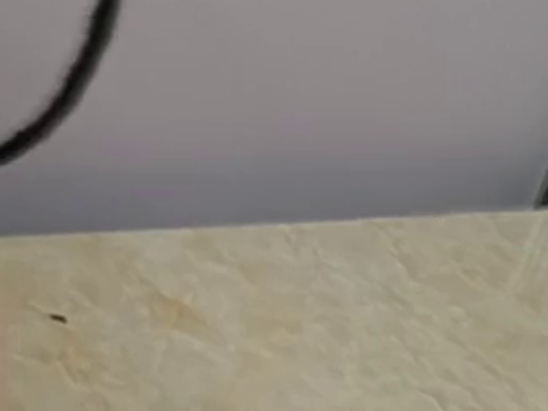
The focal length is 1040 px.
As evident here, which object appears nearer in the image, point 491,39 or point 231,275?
point 231,275

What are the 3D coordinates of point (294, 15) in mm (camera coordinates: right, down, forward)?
(15, -140, 755)

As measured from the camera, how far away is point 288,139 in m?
0.822

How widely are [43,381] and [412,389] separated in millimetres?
236

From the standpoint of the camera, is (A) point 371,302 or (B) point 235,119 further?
(B) point 235,119

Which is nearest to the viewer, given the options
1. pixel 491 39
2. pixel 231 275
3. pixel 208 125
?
pixel 231 275

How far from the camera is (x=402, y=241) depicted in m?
0.814

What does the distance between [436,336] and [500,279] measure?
4.05 inches

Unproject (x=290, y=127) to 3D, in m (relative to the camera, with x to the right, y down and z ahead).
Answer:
(0.013, -0.062, 0.817)

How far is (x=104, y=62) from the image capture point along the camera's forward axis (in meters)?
0.718

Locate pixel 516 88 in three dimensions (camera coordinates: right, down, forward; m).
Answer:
(0.209, -0.100, 0.883)

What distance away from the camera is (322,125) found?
0.827 metres

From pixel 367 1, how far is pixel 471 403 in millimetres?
306

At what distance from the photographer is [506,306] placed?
76.8 cm

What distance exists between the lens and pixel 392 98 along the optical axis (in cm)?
83.9

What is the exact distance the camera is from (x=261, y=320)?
0.695 meters

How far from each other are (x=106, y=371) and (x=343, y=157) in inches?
12.38

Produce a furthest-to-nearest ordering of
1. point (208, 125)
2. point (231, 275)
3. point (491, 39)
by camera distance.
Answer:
point (491, 39) > point (208, 125) > point (231, 275)

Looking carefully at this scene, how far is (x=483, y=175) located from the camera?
0.934 metres

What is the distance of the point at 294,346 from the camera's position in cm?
68.0

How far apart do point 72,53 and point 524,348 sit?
0.379 metres

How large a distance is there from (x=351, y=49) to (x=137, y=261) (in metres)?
0.233

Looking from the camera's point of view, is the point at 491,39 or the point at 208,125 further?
the point at 491,39
